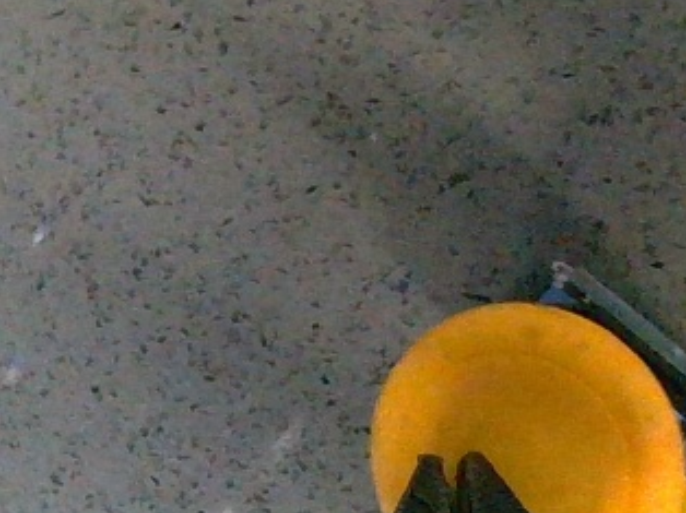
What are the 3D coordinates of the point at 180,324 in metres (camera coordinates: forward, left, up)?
(0.209, 0.039, -0.016)

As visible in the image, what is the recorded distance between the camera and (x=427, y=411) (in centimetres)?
10.7

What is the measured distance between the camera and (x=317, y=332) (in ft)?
0.633

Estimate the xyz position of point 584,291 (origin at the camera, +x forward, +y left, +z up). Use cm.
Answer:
(15.9, -4.5, -0.7)

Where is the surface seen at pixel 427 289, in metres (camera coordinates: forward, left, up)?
(0.179, -0.017, -0.007)

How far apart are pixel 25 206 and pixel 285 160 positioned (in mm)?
78

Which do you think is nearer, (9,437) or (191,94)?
(191,94)

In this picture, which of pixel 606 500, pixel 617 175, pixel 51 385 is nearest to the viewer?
pixel 606 500

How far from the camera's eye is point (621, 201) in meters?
0.162

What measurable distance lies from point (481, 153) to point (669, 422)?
0.081m

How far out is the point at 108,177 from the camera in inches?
8.58

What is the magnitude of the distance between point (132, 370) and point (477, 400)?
13.1 centimetres

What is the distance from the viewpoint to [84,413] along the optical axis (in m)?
0.223

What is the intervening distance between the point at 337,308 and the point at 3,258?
0.099 metres

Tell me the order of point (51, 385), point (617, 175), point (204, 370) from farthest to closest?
point (51, 385), point (204, 370), point (617, 175)

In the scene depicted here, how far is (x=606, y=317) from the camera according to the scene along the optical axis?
15.7cm

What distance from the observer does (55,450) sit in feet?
0.746

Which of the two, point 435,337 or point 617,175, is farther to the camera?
point 617,175

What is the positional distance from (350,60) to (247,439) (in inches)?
3.50

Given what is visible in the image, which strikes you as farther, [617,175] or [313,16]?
[313,16]

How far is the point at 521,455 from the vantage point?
10.1cm

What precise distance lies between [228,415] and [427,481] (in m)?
0.120

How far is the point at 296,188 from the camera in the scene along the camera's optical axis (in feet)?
0.639
